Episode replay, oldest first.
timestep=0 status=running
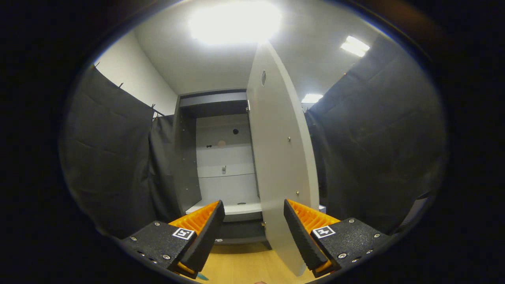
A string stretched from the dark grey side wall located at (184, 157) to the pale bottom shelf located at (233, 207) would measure 0.348 m.
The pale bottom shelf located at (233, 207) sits 0.509 m from the camera.
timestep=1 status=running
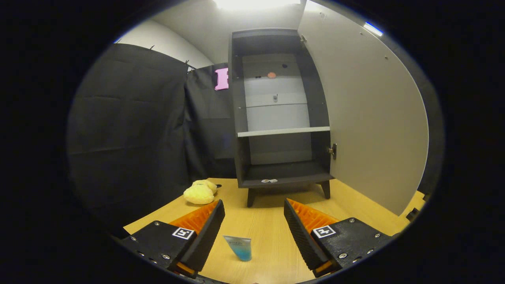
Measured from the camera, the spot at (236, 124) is 0.416 m away.
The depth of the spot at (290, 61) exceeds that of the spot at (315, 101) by 0.110 m.
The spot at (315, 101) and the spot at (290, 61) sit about 0.403 m from each other.
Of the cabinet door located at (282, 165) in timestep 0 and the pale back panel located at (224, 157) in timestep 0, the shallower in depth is the cabinet door.
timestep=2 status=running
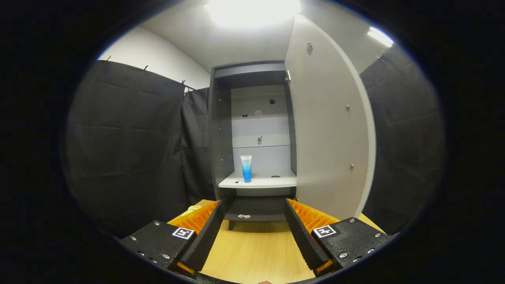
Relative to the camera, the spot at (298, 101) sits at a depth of 0.383 m.
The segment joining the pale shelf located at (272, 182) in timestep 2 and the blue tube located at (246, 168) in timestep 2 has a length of 0.126 m.
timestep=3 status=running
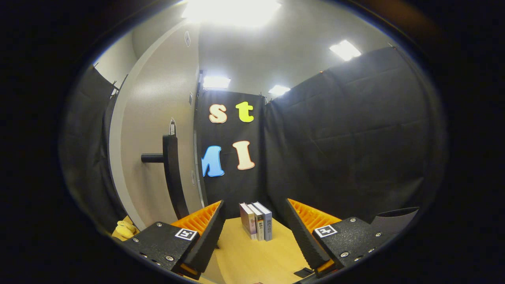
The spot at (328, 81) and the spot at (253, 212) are 1.069 m apart.
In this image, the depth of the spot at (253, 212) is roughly 0.517 m.
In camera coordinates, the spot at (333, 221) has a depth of 0.076 m.
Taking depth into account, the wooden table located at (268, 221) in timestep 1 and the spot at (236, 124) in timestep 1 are 0.379 m apart.
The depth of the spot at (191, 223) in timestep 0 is 0.084 m.
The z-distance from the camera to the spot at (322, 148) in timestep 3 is 0.778 m.
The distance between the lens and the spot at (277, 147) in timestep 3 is 1.169 m.
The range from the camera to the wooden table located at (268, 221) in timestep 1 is 0.348 m.
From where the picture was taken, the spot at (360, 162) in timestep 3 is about 0.546 m away.
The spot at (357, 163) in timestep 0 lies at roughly 0.718 m from the camera.
